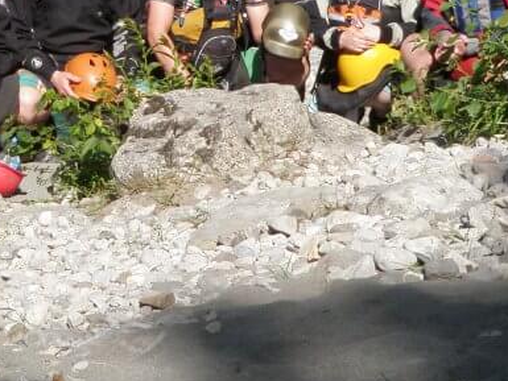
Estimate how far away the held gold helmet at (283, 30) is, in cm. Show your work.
Edges: (287, 1), (286, 59)
True size ≈ 29.2 cm
Size in pixels = √((287 − 286)² + (59 − 1)²) = 58 px
Focal length ≈ 1240 px
Depth = focal length × true size / size in pixels = 1240 × 29.2 / 58 = 624.3 cm
